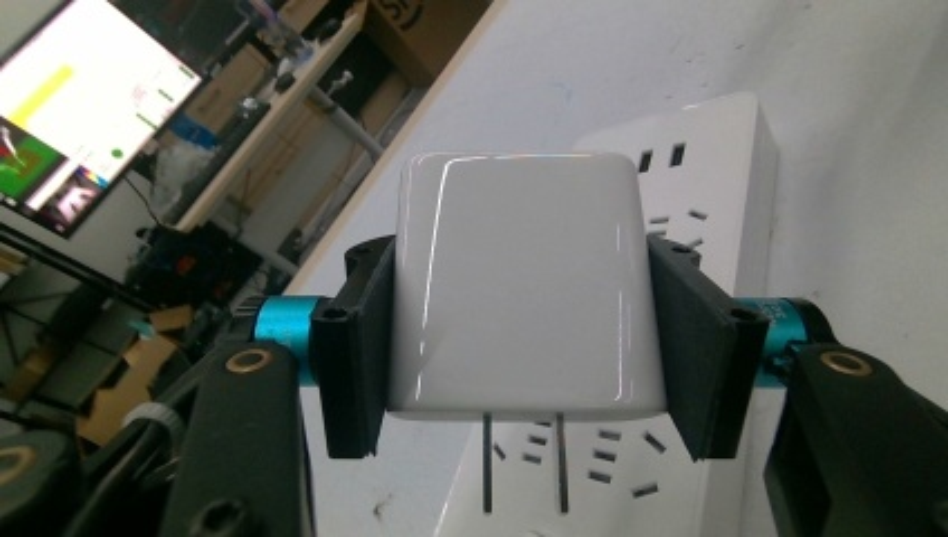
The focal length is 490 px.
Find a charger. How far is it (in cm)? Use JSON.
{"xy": [519, 285], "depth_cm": 7.8}
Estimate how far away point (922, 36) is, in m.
0.194
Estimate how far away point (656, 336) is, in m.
0.076
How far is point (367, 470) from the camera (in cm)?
25.2
